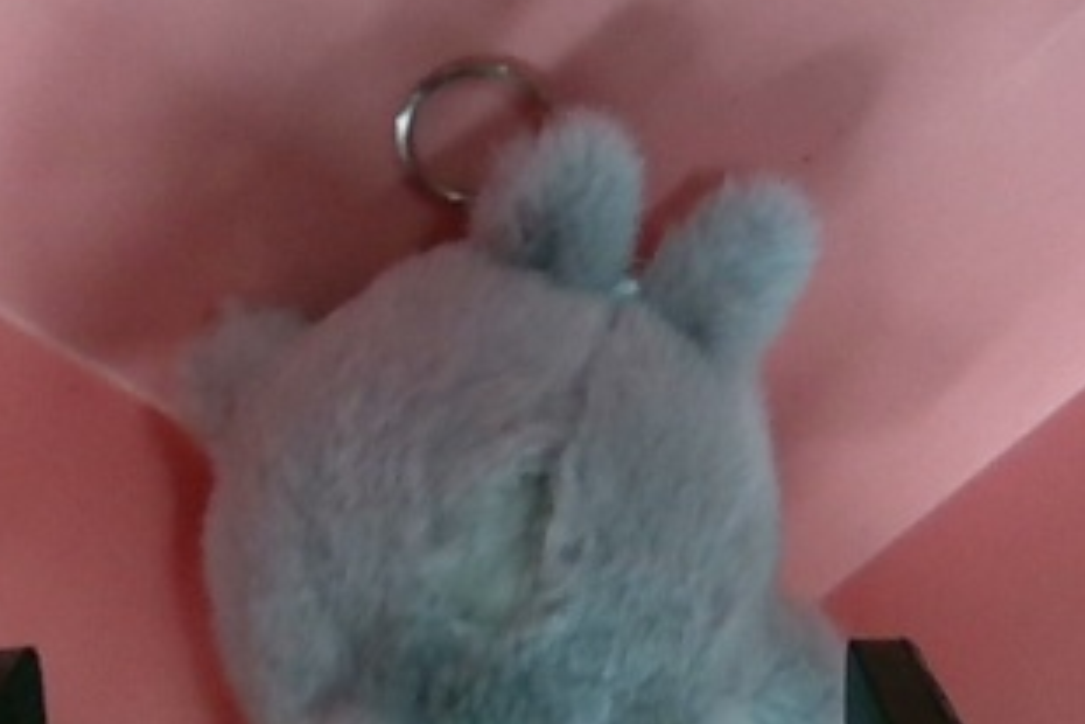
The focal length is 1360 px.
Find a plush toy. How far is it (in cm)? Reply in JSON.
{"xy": [509, 631], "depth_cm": 16.6}
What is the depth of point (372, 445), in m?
0.18
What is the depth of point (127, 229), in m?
0.21
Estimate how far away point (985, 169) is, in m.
0.22
